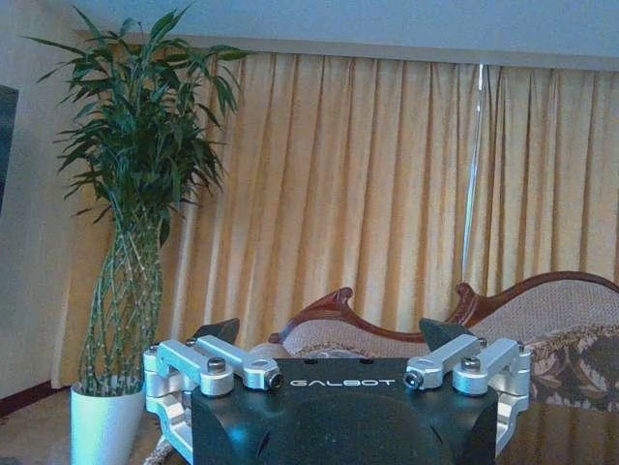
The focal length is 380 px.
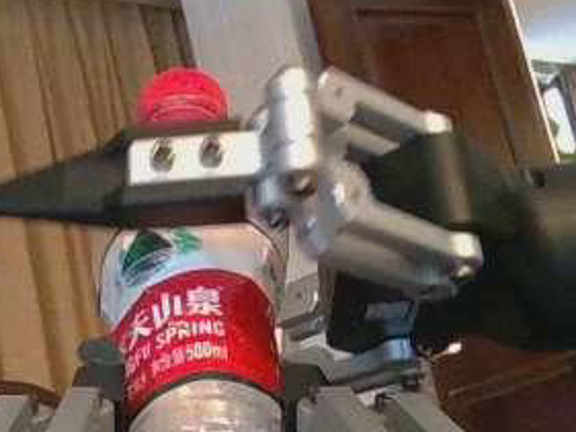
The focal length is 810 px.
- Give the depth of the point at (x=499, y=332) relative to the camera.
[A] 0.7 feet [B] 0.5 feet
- A
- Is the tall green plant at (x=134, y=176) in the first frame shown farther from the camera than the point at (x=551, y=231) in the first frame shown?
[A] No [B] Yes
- A
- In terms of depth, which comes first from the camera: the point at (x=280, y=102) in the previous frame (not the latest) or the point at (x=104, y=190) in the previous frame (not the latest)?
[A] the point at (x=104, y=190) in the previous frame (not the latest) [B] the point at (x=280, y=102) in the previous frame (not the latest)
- A
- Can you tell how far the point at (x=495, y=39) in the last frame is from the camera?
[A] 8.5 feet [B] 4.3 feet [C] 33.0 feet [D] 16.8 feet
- A
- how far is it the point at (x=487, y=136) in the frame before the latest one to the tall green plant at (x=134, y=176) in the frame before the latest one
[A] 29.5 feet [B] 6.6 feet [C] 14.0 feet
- B
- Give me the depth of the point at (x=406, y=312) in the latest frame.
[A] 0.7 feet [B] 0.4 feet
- A
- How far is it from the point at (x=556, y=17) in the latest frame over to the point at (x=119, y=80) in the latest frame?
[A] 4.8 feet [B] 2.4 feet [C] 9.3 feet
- A
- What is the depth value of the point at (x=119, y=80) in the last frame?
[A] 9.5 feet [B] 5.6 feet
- A
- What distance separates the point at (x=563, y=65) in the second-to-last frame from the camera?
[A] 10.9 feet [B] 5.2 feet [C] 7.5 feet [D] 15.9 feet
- C
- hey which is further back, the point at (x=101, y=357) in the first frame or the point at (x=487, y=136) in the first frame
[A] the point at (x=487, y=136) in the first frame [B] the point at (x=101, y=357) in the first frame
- A
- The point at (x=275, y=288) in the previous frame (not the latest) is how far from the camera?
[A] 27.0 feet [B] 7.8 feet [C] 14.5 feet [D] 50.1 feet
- B
